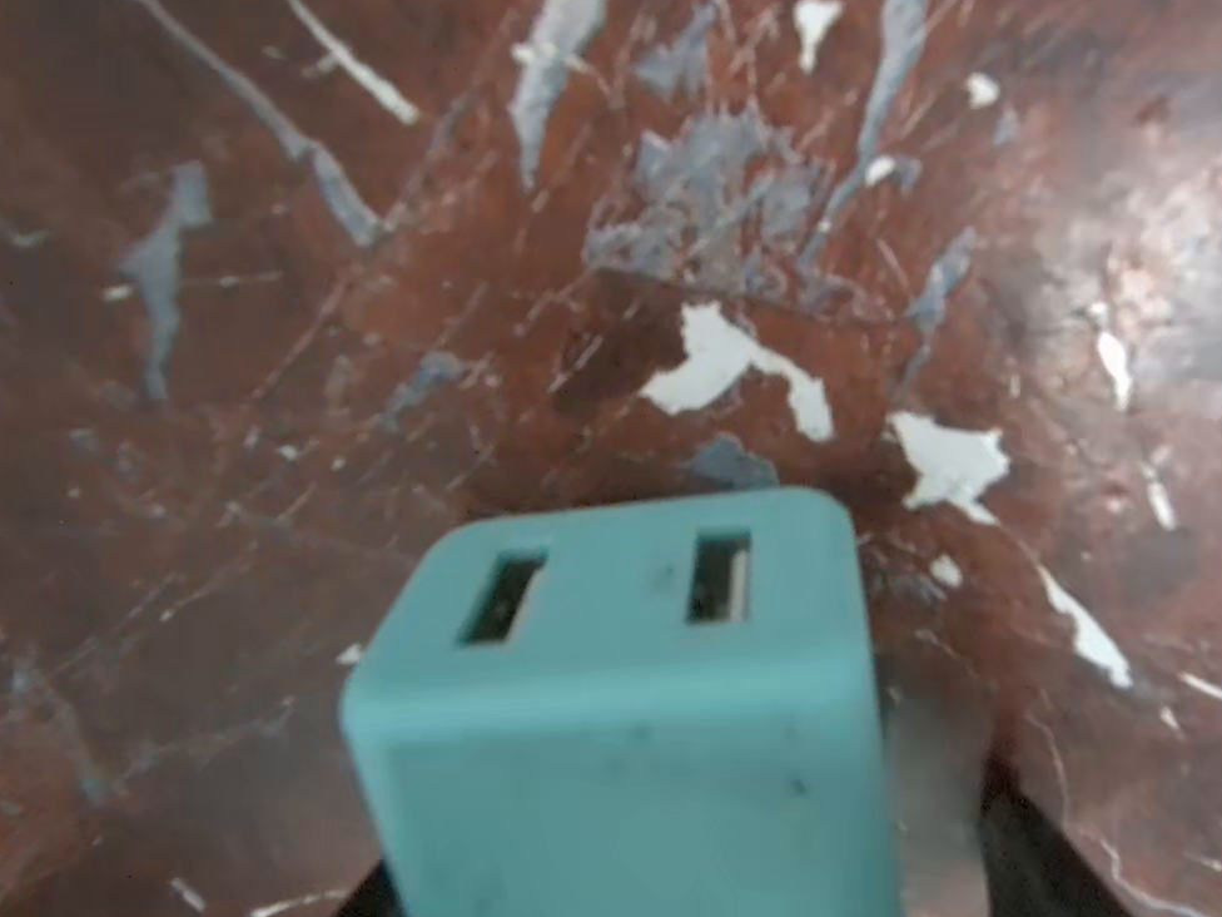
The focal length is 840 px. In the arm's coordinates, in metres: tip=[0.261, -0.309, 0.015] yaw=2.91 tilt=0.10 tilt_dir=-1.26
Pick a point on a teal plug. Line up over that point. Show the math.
Teal plug: pixel (631, 789)
Going straight down, the gripper lands at: (731, 819)
Error right in the image ≈ -0.006 m
Error up in the image ≈ 0.033 m
Image right, in the arm's axes = (cos(yaw), sin(yaw)) = (cos(2.91), sin(2.91)) = (-0.973, 0.230)
Image up, in the arm's axes = (-sin(yaw), cos(yaw)) = (-0.230, -0.973)
Move = error right × image right + error up × image up = -0.006 × (-0.973, 0.230) + 0.033 × (-0.230, -0.973) = (-0.002, -0.033) m
New position = tip + move = (0.261, -0.309) + (-0.002, -0.033) = (0.259, -0.342) m
Length of the move = √((-0.002)² + (-0.033)²) = 0.033 m
Lined up before moving (within 0.02 m)? 0.033 ≥ 0.02, so no
